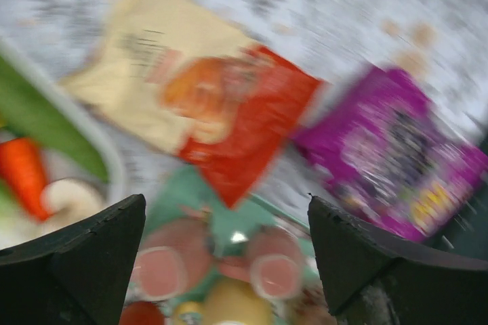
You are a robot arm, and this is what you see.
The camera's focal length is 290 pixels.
- fingertip-to-pink mug near (268, 267) distance (m): 0.15
- the green tray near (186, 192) left-right relation to gripper: left
- camera range to the green tray (m): 0.37
- fingertip distance (the yellow mug near (232, 306)) (m): 0.18
